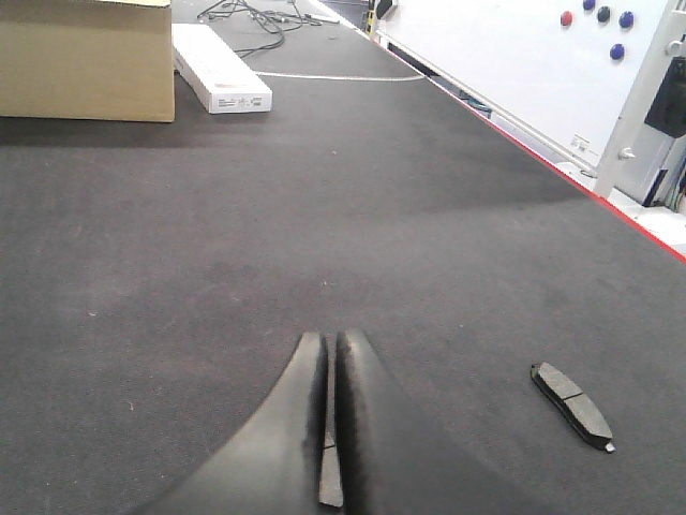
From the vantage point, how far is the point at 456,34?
4.941ft

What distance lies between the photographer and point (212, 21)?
1.849m

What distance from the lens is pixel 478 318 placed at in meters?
0.672

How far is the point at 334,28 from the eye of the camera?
79.36 inches

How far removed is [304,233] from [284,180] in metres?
0.168

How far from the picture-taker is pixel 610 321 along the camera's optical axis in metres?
0.706

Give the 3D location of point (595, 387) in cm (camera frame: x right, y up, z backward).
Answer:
(29.9, -17.4, -59.9)

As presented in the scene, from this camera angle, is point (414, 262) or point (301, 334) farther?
point (414, 262)

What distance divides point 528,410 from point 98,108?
0.892 meters

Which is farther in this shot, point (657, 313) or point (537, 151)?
point (537, 151)

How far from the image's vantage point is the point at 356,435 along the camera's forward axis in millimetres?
93

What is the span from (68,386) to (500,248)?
0.618 m

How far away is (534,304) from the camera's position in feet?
2.349

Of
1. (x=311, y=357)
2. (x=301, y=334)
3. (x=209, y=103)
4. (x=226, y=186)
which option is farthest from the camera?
(x=209, y=103)

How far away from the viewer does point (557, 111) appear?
45.67 inches

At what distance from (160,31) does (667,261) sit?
3.116 ft

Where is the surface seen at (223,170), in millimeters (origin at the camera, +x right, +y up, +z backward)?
(-185, 111, -919)
